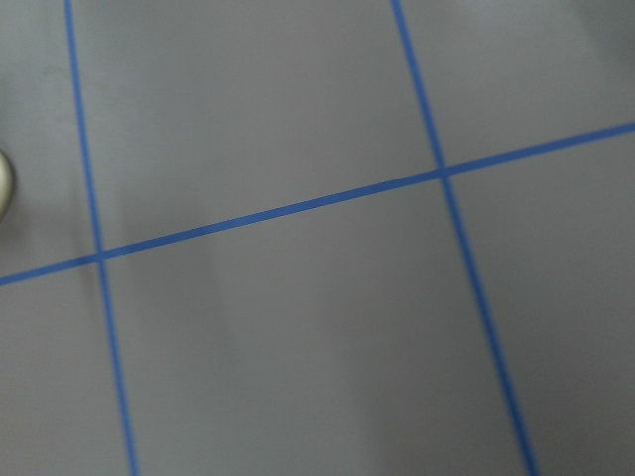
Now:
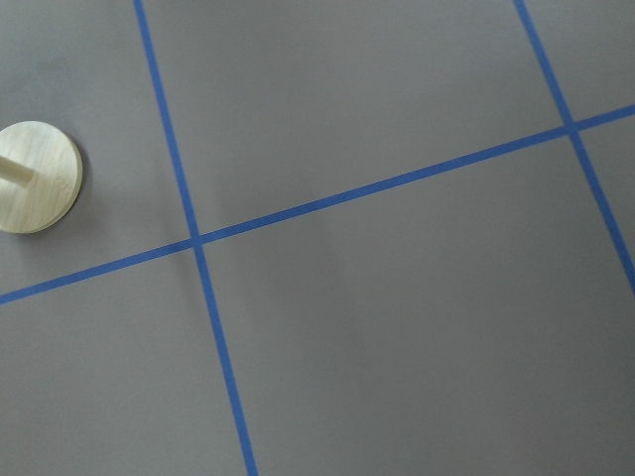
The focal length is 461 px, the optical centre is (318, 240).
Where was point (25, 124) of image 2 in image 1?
out of view
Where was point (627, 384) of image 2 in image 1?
[397, 444]
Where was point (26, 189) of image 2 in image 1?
out of view
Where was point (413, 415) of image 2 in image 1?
[201, 441]
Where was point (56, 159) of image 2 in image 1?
out of view
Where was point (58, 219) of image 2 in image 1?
out of view
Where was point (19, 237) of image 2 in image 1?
out of view
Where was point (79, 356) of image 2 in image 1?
out of view
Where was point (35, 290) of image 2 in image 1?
out of view
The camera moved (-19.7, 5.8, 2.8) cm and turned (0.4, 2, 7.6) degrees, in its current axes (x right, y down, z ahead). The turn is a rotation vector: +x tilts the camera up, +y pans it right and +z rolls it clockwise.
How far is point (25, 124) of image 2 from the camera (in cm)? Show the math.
Same point in image 1: out of view, so can't triangulate
Depth by eye ≈ 51.4 cm
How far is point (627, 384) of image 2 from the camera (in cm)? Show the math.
Same point in image 1: (397, 444)
Lens distortion: small
With the camera's turn undone = (397, 444) rotated by (-0.4, -2, -7.6) degrees = (407, 435)
Parallax in x = 407 − 627 = -220 px
Pixels from centre = 407 − 318 = 89 px
Depth = (focal length × move right − pixels from centre × move ahead) / parallax = (461 × (-19.7) − 89 × 2.8) / (-220) = (-9081.7 − 249.2) / (-220) = -9330.9 / (-220) = 42.4 cm
